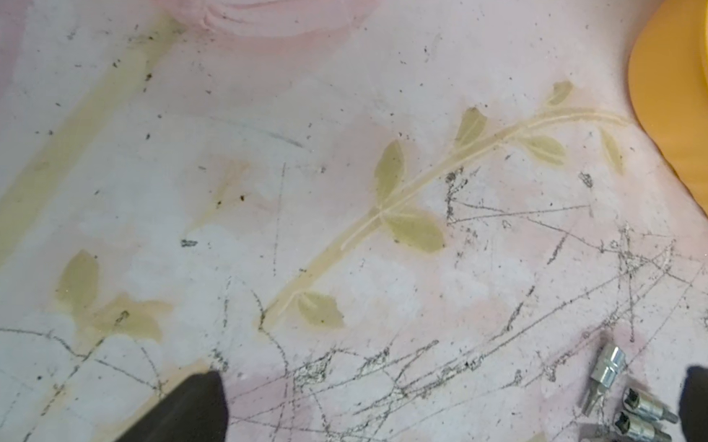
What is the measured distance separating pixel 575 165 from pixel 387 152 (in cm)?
10.2

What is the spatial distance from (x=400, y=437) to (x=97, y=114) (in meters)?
0.163

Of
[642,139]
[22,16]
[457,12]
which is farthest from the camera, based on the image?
[642,139]

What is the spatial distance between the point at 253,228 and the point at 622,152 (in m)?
0.191

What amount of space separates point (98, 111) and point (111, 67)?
0.61 inches

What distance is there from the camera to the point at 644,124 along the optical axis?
9.29 inches

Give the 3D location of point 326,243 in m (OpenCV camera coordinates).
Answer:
(-0.009, 0.007, 0.209)

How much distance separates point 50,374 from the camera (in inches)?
7.52

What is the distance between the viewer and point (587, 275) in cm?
23.7

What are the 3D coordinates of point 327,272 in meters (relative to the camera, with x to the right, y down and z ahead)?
(-0.009, 0.017, 0.209)

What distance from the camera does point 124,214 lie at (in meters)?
0.194

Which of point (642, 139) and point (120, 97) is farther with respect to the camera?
point (642, 139)

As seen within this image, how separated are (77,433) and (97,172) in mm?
79

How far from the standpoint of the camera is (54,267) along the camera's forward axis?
7.48 inches

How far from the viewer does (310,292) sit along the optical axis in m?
0.208

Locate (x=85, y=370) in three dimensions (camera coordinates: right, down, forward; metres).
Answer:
(-0.085, 0.043, 0.193)

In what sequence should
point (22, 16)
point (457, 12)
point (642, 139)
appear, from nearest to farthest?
point (22, 16), point (457, 12), point (642, 139)

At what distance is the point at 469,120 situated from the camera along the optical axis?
22.2 centimetres

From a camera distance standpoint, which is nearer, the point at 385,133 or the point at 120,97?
the point at 120,97

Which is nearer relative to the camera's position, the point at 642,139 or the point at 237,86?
the point at 237,86

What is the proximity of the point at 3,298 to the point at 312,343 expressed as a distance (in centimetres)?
9.9

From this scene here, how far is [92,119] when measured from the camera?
19.0cm

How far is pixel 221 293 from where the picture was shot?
201mm
